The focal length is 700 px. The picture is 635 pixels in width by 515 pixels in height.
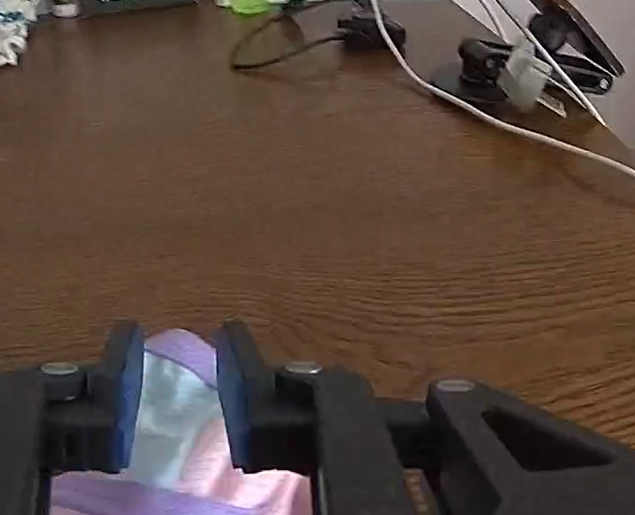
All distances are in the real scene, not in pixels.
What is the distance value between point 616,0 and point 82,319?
2.469ft

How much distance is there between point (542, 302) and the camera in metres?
0.264

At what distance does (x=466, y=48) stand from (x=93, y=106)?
0.235m

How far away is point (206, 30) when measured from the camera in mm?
524

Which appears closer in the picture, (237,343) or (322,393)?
(322,393)

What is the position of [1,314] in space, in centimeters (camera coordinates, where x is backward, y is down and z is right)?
(-25.4, 2.5, -12.2)

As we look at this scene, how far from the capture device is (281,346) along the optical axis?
246 millimetres

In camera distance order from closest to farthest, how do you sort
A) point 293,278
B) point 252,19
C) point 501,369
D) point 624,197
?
point 501,369 < point 293,278 < point 624,197 < point 252,19

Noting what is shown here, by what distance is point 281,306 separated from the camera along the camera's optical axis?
10.36 inches

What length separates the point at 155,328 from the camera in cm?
25.2

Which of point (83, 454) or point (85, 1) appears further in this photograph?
point (85, 1)

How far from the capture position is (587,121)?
0.387 metres

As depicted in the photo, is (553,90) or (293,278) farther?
(553,90)

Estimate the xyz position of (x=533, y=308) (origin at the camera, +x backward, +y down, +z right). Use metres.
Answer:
(-0.261, 0.021, 0.083)

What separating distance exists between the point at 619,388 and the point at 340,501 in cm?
19.3

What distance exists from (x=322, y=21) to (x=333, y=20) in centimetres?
1.0

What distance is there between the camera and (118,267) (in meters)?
0.281

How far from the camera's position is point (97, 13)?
0.566 m

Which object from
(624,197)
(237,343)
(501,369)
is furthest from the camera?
(624,197)

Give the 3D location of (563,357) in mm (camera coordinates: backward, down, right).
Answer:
(-240, 37, 89)

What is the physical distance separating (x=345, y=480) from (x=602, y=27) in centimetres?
83.7

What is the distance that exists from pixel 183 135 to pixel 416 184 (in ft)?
0.433

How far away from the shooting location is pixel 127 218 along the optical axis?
31.1cm
